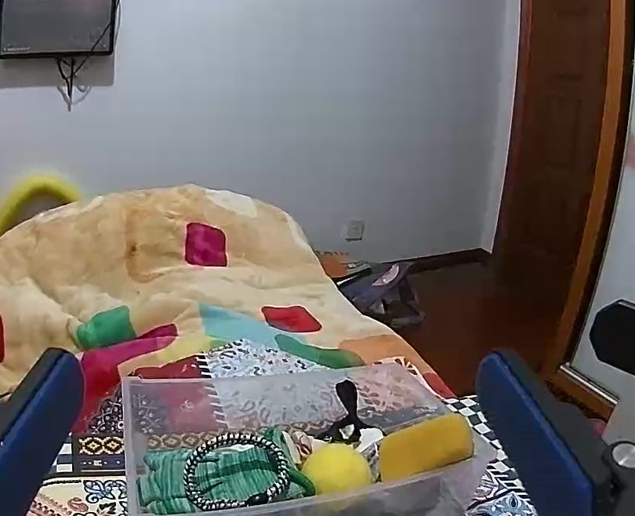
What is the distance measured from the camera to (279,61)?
5.557 ft

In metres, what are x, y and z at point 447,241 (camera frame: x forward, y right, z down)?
(2.447, 0.675, -0.077)

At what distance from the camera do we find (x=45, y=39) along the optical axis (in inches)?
48.17

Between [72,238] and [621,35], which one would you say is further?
[621,35]

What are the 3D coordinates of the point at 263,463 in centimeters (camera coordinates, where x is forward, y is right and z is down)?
(28.6, -3.2, 13.1)

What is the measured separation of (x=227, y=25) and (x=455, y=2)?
111.0cm

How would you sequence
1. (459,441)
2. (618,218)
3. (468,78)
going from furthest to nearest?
(468,78), (618,218), (459,441)

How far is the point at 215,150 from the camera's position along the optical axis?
1.712 m

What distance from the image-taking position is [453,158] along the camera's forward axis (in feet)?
7.440

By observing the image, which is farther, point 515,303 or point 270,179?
point 515,303

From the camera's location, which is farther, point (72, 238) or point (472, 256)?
point (472, 256)

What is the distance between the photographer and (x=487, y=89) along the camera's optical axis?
2.221m

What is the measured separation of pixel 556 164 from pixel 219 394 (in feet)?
6.893

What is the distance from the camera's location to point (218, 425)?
1.385 ft

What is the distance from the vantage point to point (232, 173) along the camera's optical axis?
1.779m

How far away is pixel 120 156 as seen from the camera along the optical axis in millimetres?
1556

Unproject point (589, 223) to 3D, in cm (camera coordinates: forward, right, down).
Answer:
(128.5, 82.3, -8.8)

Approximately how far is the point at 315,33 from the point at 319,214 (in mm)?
746

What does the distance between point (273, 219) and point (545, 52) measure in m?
1.747

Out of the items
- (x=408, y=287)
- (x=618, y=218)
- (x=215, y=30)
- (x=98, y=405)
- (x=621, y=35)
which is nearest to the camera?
(x=98, y=405)

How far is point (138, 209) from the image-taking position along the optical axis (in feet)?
2.930

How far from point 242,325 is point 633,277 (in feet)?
3.816

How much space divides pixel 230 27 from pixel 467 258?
1.720 metres
